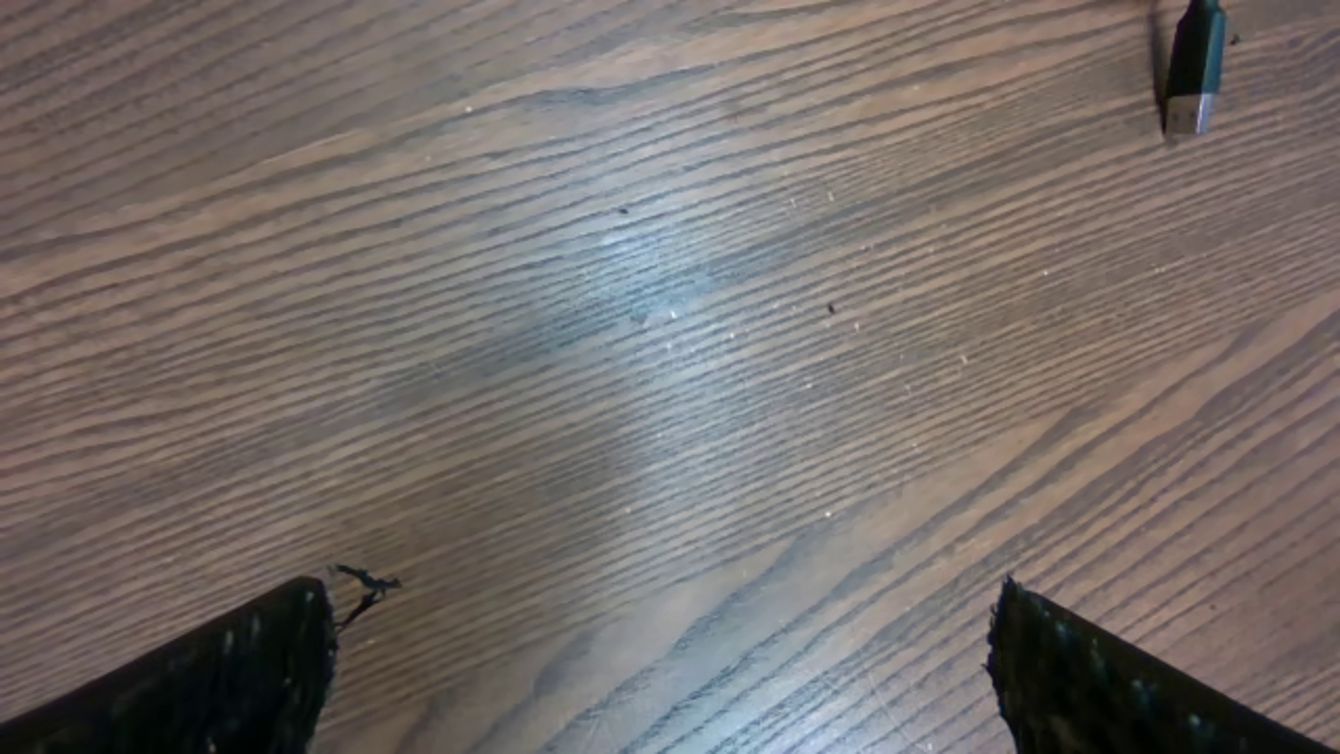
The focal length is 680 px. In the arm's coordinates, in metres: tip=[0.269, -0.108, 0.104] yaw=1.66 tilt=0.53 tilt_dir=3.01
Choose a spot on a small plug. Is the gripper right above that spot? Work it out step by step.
Small plug: at (1184, 95)
Going straight down, the gripper lands at: (619, 509)
Error right in the picture ≈ 0.190 m
Error up in the picture ≈ 0.141 m
Picture right, in the arm's axes = (cos(yaw), sin(yaw)) = (cos(1.66), sin(1.66)) = (-0.089, 0.996)
Picture up, in the arm's axes = (-sin(yaw), cos(yaw)) = (-0.996, -0.089)
Move = error right × picture right + error up × picture up = 0.190 × (-0.089, 0.996) + 0.141 × (-0.996, -0.089) = (-0.157, 0.177) m
Target = tip + move = (0.269, -0.108) + (-0.157, 0.177) = (0.112, 0.069) m
Distance to move = √((-0.157)² + 0.177²) = 0.237 m
Lined up (within 0.02 m)? 0.237 ≥ 0.02, so no
